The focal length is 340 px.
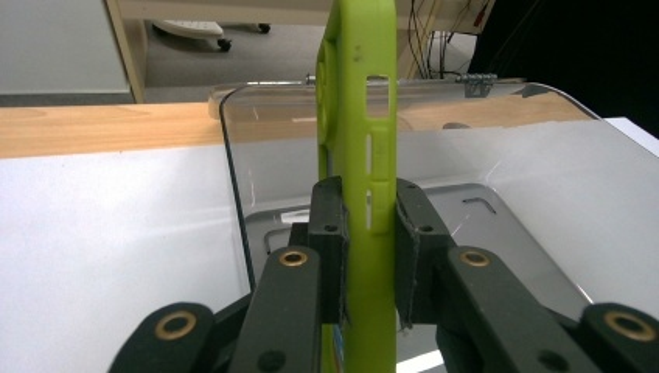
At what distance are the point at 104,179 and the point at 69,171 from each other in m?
0.026

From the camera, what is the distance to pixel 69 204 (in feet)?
0.715

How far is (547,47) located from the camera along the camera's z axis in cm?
123.9

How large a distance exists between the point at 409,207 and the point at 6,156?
1.058ft

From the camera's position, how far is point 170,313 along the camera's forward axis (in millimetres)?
60

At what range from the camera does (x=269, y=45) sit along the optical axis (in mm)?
1841

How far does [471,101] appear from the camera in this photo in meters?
0.230

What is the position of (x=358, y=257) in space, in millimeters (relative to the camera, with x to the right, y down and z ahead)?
(7, 19, 91)

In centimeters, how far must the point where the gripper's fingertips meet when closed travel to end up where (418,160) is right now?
16.7

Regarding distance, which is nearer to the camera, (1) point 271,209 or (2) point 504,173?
(1) point 271,209

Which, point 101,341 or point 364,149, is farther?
point 101,341

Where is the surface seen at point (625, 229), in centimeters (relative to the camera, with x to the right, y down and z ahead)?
(17.9, 2.6, 20.3)

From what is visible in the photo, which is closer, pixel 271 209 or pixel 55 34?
pixel 271 209

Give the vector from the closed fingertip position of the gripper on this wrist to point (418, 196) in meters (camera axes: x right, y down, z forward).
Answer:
(0.015, -0.005, -0.019)

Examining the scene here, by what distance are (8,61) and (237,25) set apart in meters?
1.149

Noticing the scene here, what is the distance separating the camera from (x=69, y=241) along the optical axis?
0.656ft

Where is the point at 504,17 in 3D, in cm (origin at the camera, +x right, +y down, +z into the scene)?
(62.5, -60.8, 120.5)

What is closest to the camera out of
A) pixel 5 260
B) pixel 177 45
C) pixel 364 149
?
pixel 364 149

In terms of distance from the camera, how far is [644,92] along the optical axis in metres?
1.050

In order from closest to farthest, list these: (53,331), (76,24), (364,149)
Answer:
(364,149) → (53,331) → (76,24)

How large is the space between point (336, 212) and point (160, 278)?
15.3 cm

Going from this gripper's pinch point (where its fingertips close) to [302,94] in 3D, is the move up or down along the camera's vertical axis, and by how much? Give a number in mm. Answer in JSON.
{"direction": "up", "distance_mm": 57}

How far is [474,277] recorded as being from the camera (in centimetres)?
6.5

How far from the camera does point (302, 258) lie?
7.1cm

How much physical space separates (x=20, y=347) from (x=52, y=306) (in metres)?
0.020

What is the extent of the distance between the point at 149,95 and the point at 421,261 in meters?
1.541

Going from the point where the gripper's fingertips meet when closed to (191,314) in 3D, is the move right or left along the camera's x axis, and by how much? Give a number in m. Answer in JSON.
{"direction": "left", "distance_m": 0.034}
